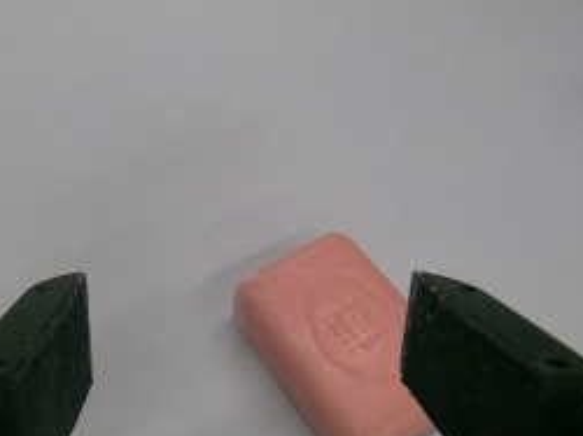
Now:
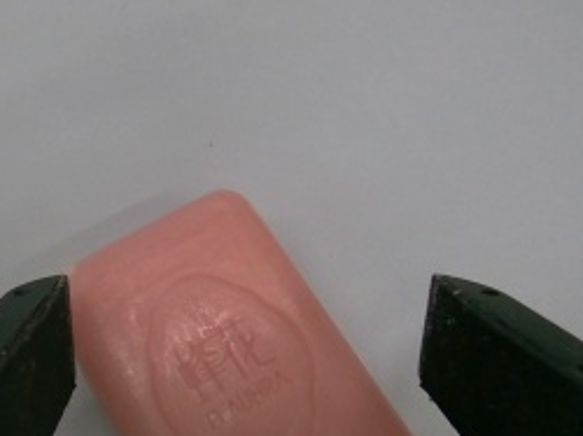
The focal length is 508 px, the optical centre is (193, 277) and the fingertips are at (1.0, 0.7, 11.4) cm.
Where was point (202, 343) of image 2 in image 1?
[339, 313]
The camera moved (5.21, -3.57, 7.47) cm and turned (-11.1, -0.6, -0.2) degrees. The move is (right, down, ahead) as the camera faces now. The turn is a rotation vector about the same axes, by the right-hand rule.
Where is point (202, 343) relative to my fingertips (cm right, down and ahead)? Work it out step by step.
Match in image 1: (339, 313)
Lens distortion: small
Without the rotation = (339, 313) rotated by (11.1, 0.6, 0.2) degrees = (346, 215)
Shift in x = 346 - 202 = 144 px
Pixels from centre = 346 - 193 = 153 px
Depth = (focal length × move right - pixels from centre × move ahead) / shift = (508 × 5.21 - 153 × 7.47) / 144 = (2646.68 - 1142.91) / 144 = 1503.77 / 144 = 10.4 cm
Right of the camera = (x - centre x) × depth / focal length = (202 - 193) × 10.4 / 508 = 0.2 cm
Down from the camera = (y - centre y) × depth / focal length = (343 - 277) × 10.4 / 508 = 1.4 cm
Offset = (right, down, depth) - fingertips = (0.2, 1.4, 10.4) - (1.0, 0.7, 11.4) = (-0.8, 0.7, -1.0) cm
Between the fingers? yes
